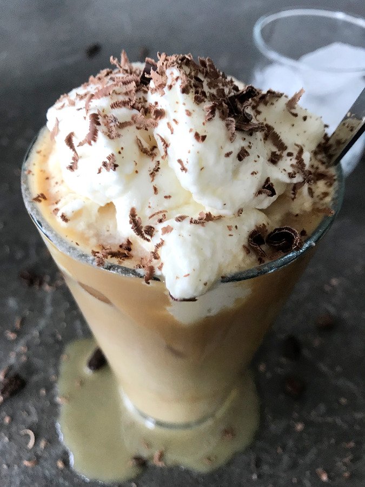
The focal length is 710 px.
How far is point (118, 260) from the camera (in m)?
0.193
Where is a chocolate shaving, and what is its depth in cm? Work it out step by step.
Position in the image: (74, 150)
Endpoints: (70, 132), (74, 170)
Size in pixels = √((74 - 70)² + (170 - 132)²) = 38 px
Actual size ≈ 1.1 cm
Depth = focal length · actual size / size in pixels = 710 · 1.1 / 38 = 20.6 cm
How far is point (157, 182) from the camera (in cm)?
19.7
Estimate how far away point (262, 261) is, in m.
0.195
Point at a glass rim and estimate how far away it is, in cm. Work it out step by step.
Position in the image: (138, 273)
Endpoints: (36, 225), (317, 241)
Size in pixels = √((317 - 36)² + (241 - 225)²) = 281 px
Actual size ≈ 8.0 cm
Depth = focal length · actual size / size in pixels = 710 · 8.0 / 281 = 20.2 cm
